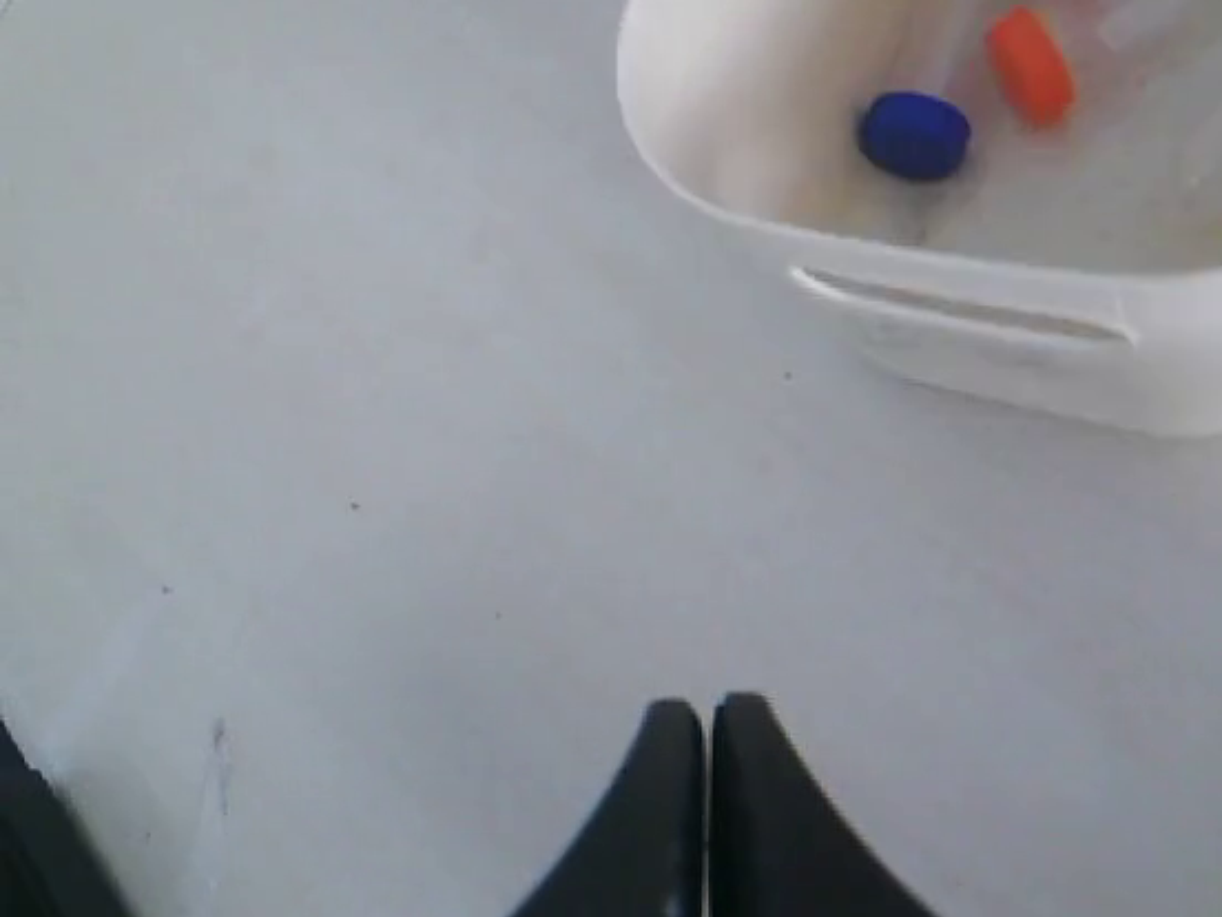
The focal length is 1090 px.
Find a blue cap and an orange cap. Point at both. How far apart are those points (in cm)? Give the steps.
Blue cap: pixel (913, 134), depth: about 34.4 cm
Orange cap: pixel (1028, 63), depth: about 34.8 cm
Offset in the image plane: about 4.4 cm
Depth offset = 34.8 - 34.4 = 0.4 cm
Straight-line distance = sqrt(offset in the image plane^2 + depth offset^2) = sqrt(4.4^2 + 0.4^2) = 4.4 cm
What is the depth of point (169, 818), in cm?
43.8
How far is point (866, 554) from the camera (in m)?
0.349
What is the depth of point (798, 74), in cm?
33.0
